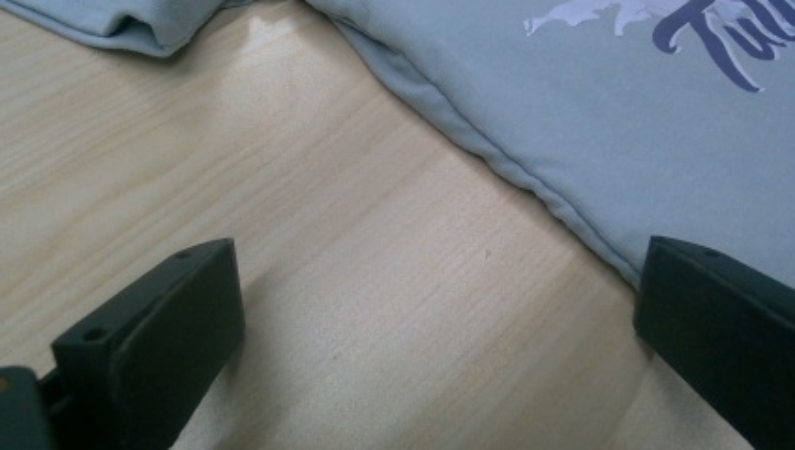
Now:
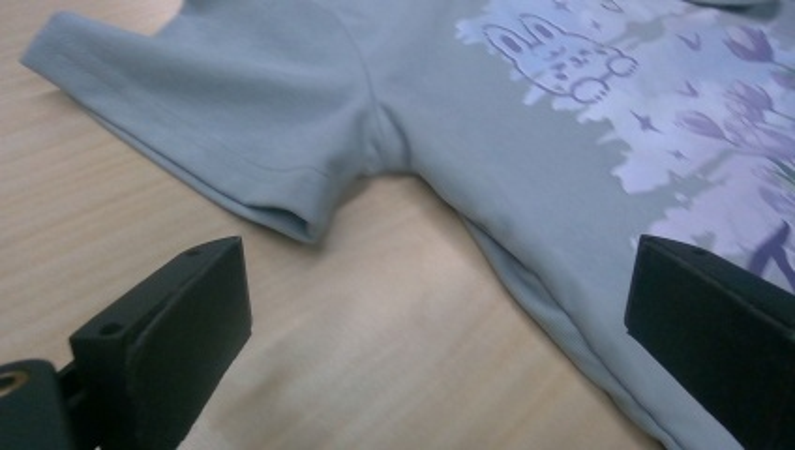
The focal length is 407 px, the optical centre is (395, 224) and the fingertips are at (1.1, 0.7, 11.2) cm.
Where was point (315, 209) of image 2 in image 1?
[157, 8]
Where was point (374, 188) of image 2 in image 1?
[248, 13]
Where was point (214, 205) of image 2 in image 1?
[77, 44]
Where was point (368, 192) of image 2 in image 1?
[242, 17]
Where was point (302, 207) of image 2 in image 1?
[140, 8]
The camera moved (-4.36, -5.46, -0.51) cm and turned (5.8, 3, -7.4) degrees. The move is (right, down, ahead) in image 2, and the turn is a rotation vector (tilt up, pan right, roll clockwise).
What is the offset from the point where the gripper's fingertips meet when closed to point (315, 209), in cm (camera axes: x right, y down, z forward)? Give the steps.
In image 1: (157, 8)
Lens distortion: small
With the camera's turn undone = (157, 8) rotated by (-5.8, -3, 7.4) degrees = (168, 24)
Parallax in y = 24 − 209 = -185 px
Pixels from centre = 24 − 224 = -200 px
Depth = (focal length × move down − pixels from centre × move ahead) ÷ parallax = (407 × (-5.46) − (-200) × (-0.51)) ÷ (-185) = (-2222.22 − 102) ÷ (-185) = -2324.22 ÷ (-185) = 12.6 cm
Right of the camera = (x − centre x) × depth ÷ focal length = (315 − 395) × 12.6 ÷ 407 = -2.5 cm
Down from the camera = (y − centre y) × depth ÷ focal length = (209 − 224) × 12.6 ÷ 407 = -0.5 cm
From the fingertips = (right, down, depth) − fingertips = (-2.5, -0.5, 12.6) − (1.1, 0.7, 11.2) = (-3.6, -1.2, 1.4) cm
Between the fingers? no
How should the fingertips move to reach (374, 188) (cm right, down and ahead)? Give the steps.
In image 1: (248, 13)
Lens distortion: small
With the camera's turn undone = (248, 13) rotated by (-5.8, -3, 7.4) degrees = (256, 42)
Parallax in y = 42 − 188 = -146 px
Pixels from centre = 42 − 224 = -182 px
Depth = (focal length × move down − pixels from centre × move ahead) ÷ parallax = (407 × (-5.46) − (-182) × (-0.51)) ÷ (-146) = (-2222.22 − 92.82) ÷ (-146) = -2315.04 ÷ (-146) = 15.9 cm
Right of the camera = (x − centre x) × depth ÷ focal length = (374 − 395) × 15.9 ÷ 407 = -0.8 cm
Down from the camera = (y − centre y) × depth ÷ focal length = (188 − 224) × 15.9 ÷ 407 = -1.4 cm
From the fingertips = (right, down, depth) − fingertips = (-0.8, -1.4, 15.9) − (1.1, 0.7, 11.2) = (-1.9, -2.1, 4.7) cm
Between the fingers? no
